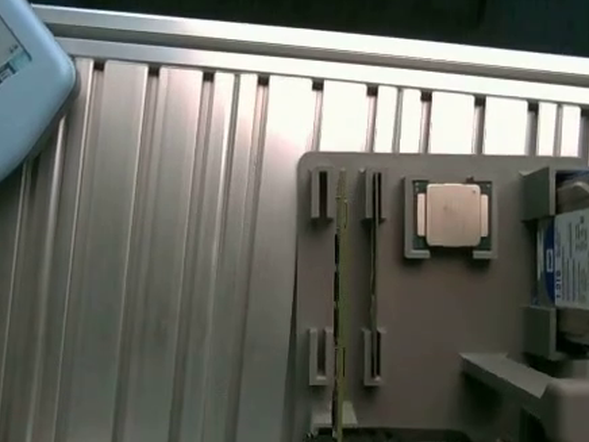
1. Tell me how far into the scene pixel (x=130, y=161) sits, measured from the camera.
about 15.3 in
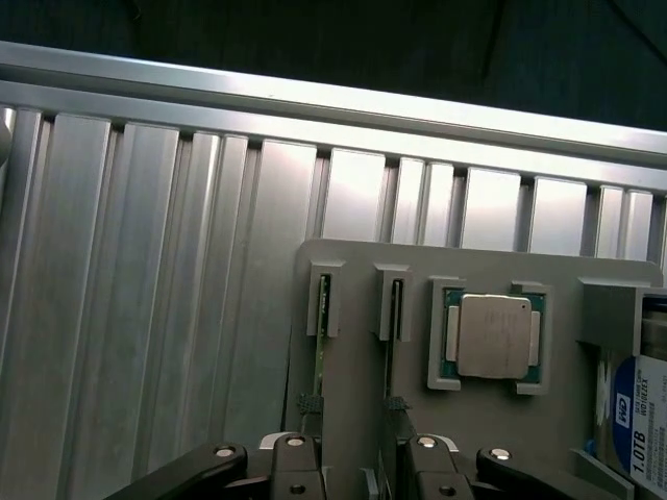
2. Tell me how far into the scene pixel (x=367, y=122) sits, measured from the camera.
about 9.5 in
